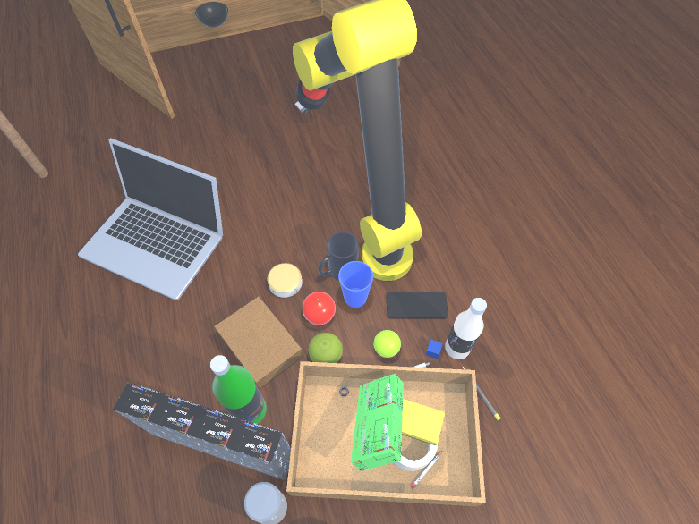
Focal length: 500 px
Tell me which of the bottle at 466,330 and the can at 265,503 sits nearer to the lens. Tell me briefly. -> I'd say the can.
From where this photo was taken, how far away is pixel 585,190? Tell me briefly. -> The camera is 143.3 cm from pixel 585,190.
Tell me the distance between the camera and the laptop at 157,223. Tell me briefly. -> I'd estimate 135.9 cm.
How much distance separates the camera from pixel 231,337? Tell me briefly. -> 115.1 cm.
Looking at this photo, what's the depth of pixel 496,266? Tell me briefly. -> Depth: 130.3 cm.
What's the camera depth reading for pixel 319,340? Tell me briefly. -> Depth: 112.2 cm.
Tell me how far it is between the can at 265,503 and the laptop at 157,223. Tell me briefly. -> Approximately 79.9 cm.
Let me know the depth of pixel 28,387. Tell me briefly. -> Around 113.8 cm.
